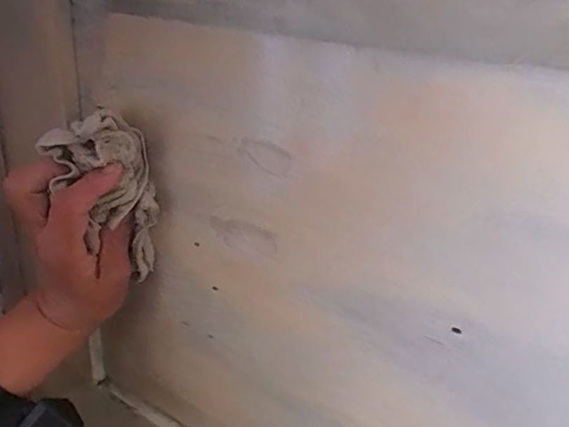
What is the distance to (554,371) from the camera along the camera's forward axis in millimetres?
221

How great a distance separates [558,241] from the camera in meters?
0.20

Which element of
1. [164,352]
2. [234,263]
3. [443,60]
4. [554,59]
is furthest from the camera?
[164,352]

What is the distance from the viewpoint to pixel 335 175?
25.8 centimetres

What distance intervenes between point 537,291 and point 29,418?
0.33 metres

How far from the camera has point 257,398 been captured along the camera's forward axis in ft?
1.11

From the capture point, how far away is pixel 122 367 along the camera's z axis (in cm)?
42.7

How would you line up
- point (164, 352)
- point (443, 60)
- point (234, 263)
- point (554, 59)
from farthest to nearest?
point (164, 352) > point (234, 263) > point (443, 60) > point (554, 59)

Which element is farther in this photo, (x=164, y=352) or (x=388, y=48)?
(x=164, y=352)

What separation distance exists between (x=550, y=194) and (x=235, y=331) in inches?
8.44

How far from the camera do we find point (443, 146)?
221 mm

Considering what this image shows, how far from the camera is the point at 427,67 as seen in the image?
0.702 feet

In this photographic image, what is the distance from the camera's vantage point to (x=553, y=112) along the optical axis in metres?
0.19

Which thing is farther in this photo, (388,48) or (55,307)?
(55,307)

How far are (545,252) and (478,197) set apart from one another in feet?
0.12

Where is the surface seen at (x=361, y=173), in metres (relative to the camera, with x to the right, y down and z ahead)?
(0.040, -0.021, 0.250)

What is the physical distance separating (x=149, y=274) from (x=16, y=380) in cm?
11.1

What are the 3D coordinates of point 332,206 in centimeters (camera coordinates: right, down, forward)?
(2.7, -0.4, 26.4)

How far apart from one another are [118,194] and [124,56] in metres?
0.09

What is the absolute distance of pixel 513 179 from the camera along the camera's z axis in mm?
207

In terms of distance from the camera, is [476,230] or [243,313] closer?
[476,230]

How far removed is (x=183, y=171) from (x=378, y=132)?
135 millimetres

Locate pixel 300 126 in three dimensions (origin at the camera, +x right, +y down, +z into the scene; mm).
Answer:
(9, -47, 259)
